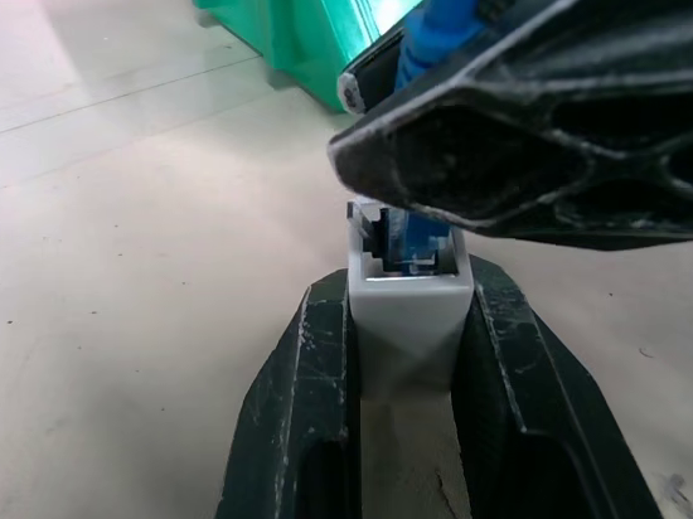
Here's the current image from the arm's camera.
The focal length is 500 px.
Give me the range from the camera to the spot at pixel (106,285).
[1] 256 mm
[2] 124 mm

[2] 124 mm

Depth of the spot at pixel (177,233) from the viewer?
[1] 139 mm
[2] 268 mm

[1] 139 mm

Distance from the white coupler located at (407,297) to the spot at pixel (150,135)?
[1] 150 mm
[2] 70 mm

[1] 150 mm

Range to the spot at pixel (421,324)?
[1] 697 mm
[2] 156 mm
[3] 330 mm
[4] 74 mm

[4] 74 mm

Now determine: the white coupler located at (407,297) or the spot at pixel (364,4), which is farther from the camera?
[1] the white coupler located at (407,297)
[2] the spot at pixel (364,4)

[2] the spot at pixel (364,4)

Distance of the spot at pixel (150,135) from the lens?
[1] 186 mm
[2] 86 mm
[3] 400 mm
[4] 864 mm

[1] 186 mm

